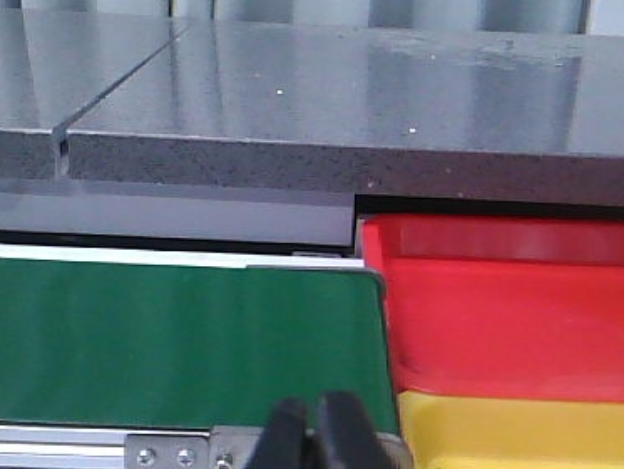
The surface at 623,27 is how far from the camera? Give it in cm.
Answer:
120.7
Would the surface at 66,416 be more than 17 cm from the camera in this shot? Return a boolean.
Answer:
True
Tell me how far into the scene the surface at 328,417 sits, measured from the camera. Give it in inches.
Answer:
4.1
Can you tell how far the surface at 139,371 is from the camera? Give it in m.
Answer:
0.366
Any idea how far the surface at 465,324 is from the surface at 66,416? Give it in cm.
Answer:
30.2
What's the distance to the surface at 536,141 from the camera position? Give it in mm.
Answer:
636
